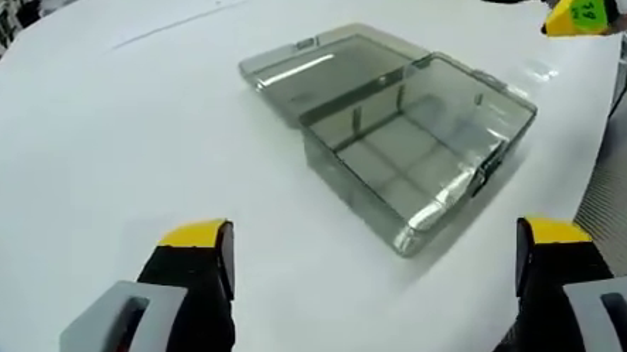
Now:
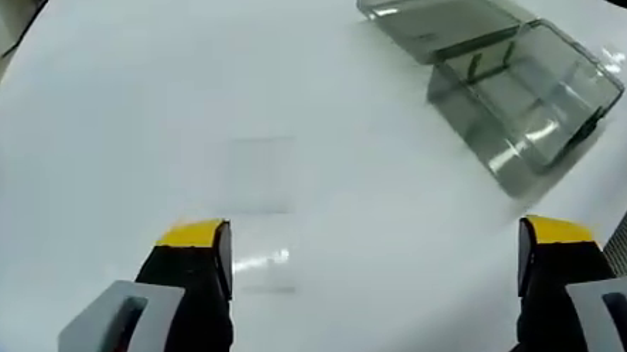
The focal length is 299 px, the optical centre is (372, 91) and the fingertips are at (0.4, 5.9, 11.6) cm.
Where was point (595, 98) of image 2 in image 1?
[504, 127]
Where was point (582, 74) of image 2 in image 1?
[487, 104]
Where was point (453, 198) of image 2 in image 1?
[339, 270]
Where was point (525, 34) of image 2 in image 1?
[413, 75]
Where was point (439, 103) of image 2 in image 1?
[319, 170]
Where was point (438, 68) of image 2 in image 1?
[307, 132]
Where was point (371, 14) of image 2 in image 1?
[253, 81]
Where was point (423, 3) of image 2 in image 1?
[307, 59]
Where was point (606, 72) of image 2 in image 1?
[514, 97]
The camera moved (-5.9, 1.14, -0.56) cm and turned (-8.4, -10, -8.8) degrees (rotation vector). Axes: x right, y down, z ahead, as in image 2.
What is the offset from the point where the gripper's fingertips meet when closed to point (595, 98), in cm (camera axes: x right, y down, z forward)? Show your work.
Match in image 1: (504, 127)
Lens distortion: too large to triangulate
Depth by eye ≈ 23.3 cm
Right of the camera ≈ 21.7 cm
Down from the camera ≈ 0.6 cm
From the fingertips = (right, down, depth) − fingertips = (21.7, 0.6, 23.3) − (0.4, 5.9, 11.6) = (21.3, -5.3, 11.7) cm
Between the fingers? no
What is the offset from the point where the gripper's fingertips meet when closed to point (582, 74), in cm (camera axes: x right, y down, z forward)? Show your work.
Match in image 1: (487, 104)
Lens distortion: too large to triangulate
Depth by eye ≈ 24.3 cm
Right of the camera ≈ 20.8 cm
Down from the camera ≈ -1.7 cm
From the fingertips = (right, down, depth) − fingertips = (20.8, -1.7, 24.3) − (0.4, 5.9, 11.6) = (20.4, -7.6, 12.7) cm
Between the fingers? no
